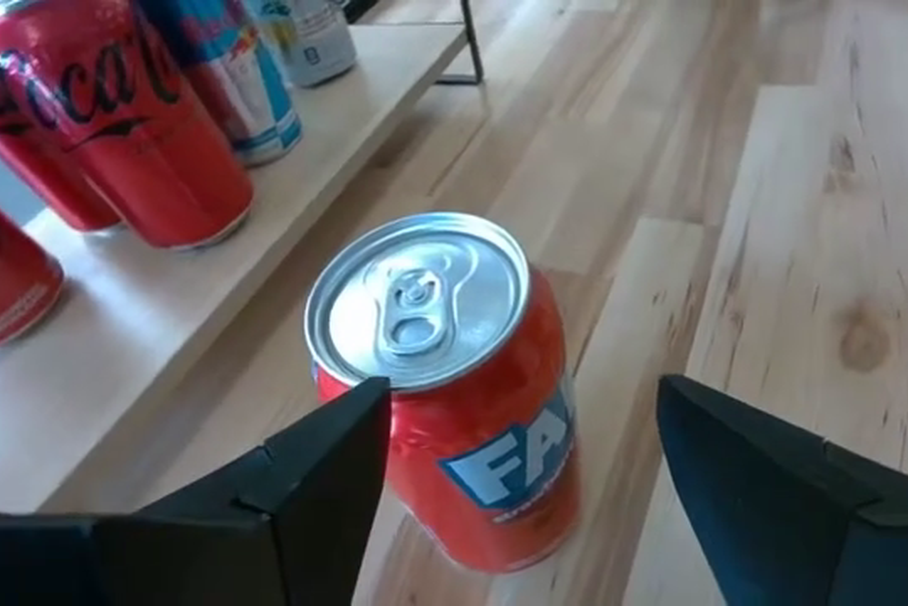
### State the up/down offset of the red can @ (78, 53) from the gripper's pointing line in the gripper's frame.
You need 7.7 cm up.

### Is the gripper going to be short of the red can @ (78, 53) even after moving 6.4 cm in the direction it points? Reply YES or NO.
YES

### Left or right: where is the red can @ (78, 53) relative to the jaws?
From what I can see, left.

